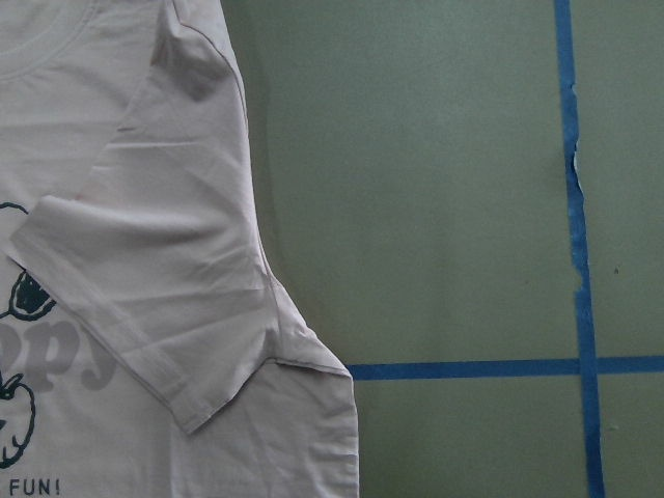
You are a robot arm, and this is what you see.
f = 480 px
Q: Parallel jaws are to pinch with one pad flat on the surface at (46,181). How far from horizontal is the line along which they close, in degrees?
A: 88
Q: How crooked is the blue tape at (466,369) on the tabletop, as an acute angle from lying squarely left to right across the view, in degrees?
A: 2
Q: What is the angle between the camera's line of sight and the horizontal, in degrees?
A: 84
